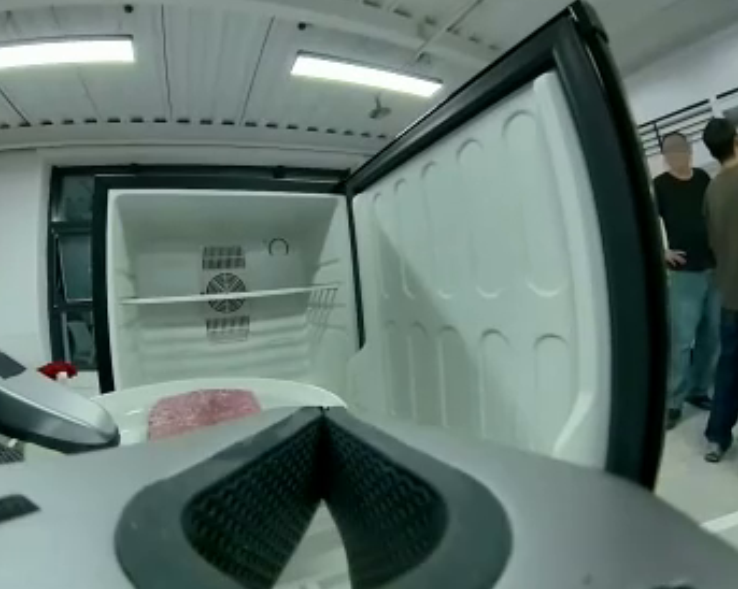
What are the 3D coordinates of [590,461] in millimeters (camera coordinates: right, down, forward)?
(162, 123, 209)

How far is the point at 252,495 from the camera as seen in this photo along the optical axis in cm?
7.6

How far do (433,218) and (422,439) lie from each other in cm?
30.1

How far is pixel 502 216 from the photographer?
0.905 ft

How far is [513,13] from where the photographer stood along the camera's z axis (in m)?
1.914

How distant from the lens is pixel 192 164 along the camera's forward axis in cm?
346.3

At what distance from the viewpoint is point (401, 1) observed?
174.8 cm

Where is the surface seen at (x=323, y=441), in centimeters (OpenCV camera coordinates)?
(-1.4, 5.0, 10.6)

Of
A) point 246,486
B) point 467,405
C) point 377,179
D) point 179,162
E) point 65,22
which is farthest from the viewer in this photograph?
point 179,162

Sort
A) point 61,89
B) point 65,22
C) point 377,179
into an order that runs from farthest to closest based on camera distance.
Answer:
point 61,89 → point 65,22 → point 377,179

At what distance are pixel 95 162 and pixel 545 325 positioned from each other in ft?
14.379

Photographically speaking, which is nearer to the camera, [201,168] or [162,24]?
[162,24]

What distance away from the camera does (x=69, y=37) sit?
1026 millimetres

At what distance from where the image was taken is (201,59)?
6.478 feet

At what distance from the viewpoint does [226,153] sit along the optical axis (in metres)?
3.430

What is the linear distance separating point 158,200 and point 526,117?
0.479 metres

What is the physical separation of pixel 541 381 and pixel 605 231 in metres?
0.129

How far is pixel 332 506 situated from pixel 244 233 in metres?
0.644

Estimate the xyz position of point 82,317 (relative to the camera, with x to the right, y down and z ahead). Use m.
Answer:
(-3.067, 0.342, 2.753)

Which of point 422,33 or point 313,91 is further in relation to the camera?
point 313,91

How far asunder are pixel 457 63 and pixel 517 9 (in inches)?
28.14

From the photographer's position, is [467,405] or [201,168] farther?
[201,168]

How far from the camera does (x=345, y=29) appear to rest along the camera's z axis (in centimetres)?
177.8
